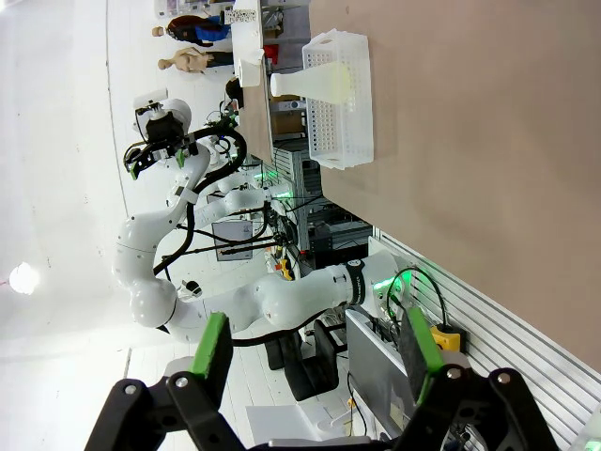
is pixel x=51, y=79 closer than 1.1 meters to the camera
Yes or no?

no

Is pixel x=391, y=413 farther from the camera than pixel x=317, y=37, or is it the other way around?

pixel x=391, y=413

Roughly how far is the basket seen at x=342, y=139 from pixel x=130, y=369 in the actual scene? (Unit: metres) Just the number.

2.85

